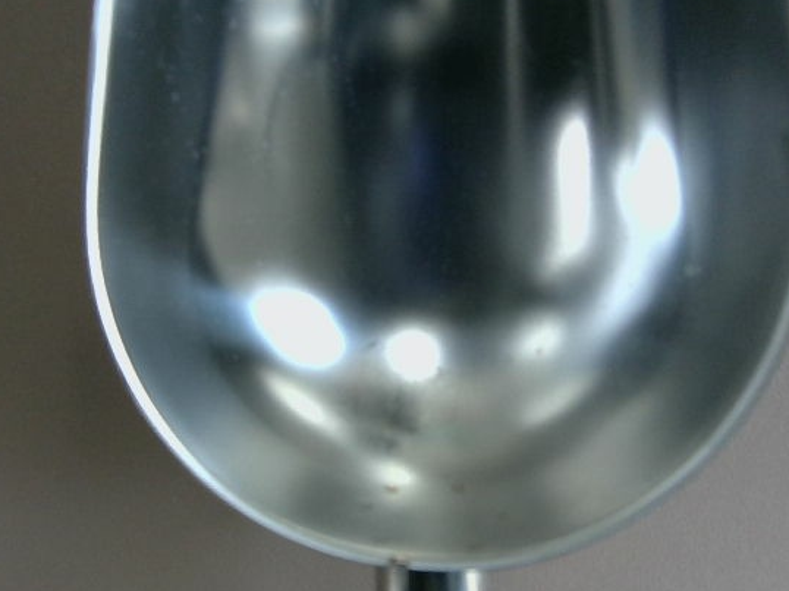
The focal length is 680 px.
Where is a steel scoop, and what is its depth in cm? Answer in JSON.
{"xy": [448, 254], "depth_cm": 12.8}
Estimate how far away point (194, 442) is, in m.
0.110
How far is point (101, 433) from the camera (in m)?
0.163
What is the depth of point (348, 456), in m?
0.120
